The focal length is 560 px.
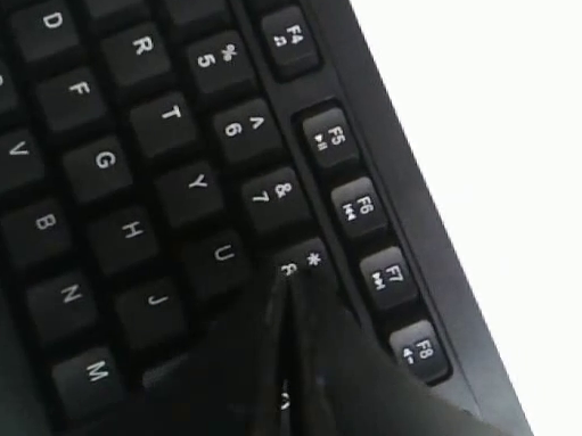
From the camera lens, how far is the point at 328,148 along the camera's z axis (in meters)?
0.14

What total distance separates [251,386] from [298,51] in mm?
94

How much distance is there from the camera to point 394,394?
70 mm

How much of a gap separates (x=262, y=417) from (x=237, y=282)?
7.6 cm

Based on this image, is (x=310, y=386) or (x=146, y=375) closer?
(x=310, y=386)

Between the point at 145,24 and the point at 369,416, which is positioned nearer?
the point at 369,416

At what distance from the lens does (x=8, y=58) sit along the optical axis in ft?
0.46

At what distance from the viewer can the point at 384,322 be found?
140 millimetres

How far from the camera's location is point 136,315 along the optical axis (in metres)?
0.14

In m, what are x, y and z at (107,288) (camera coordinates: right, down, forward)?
(-0.044, 0.017, 0.137)

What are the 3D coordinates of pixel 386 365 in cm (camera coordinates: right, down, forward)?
(1.3, 2.0, 7.8)

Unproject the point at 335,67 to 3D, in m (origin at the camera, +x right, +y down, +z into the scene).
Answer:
(0.012, -0.039, 0.145)

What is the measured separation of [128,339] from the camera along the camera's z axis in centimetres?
13.6

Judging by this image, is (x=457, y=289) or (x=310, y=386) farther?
(x=457, y=289)

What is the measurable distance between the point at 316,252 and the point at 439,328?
0.04 metres

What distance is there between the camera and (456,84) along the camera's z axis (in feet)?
0.54

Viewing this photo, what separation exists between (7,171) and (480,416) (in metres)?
0.13

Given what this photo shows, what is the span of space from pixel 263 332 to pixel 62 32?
9.7 cm

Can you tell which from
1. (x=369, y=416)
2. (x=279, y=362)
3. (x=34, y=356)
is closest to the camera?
(x=369, y=416)

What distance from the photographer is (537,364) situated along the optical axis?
162mm

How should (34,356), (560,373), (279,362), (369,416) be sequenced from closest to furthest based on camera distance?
(369,416), (279,362), (34,356), (560,373)

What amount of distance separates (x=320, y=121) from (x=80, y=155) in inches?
2.37

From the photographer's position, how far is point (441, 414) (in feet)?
0.21
